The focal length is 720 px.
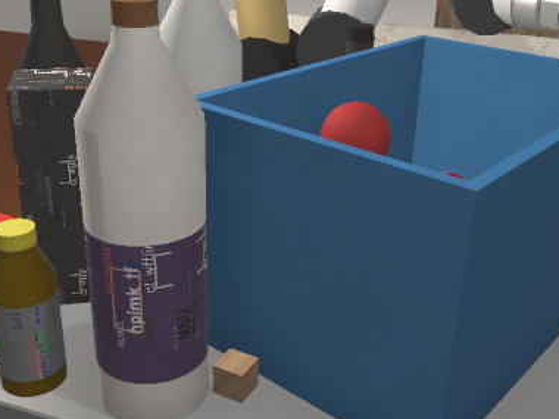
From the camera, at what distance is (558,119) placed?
0.754 metres

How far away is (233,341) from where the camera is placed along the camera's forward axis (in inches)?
24.52

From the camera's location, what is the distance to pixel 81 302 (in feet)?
2.306

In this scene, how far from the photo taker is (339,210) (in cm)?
49.7

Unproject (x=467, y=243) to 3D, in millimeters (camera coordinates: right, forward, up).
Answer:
(113, 438, -20)

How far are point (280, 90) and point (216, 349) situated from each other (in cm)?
23.9

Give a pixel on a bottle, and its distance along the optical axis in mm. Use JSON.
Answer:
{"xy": [25, 312], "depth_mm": 546}

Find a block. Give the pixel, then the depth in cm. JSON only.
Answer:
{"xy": [236, 375], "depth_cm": 57.0}

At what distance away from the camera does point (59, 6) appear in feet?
2.403

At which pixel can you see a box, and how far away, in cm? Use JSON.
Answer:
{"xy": [52, 168], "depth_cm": 64.0}

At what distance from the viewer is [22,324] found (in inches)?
21.62

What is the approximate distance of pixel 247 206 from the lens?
55.7cm

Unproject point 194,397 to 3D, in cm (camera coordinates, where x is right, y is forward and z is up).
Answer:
(-6.6, 56.3, -14.6)

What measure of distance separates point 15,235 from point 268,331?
20.9cm

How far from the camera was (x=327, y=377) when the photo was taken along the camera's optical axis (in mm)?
557
